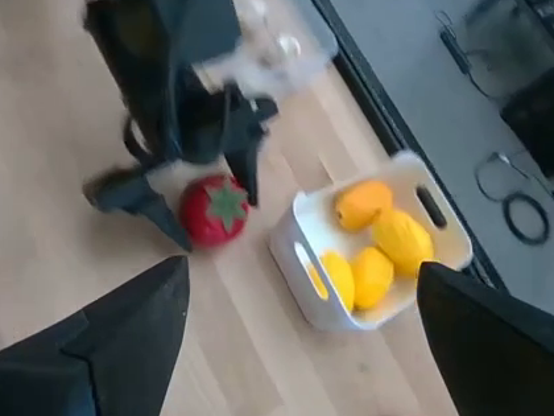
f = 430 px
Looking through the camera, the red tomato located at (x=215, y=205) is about 15.5in away.
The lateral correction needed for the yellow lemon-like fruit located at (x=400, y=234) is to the right.
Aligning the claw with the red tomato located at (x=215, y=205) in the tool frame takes 2.3in left and 3.4in down.
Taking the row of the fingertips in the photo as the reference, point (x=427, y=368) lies below it.
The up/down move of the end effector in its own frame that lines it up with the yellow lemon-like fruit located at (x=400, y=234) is 5.2in down.
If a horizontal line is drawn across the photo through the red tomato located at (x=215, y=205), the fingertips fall below it.
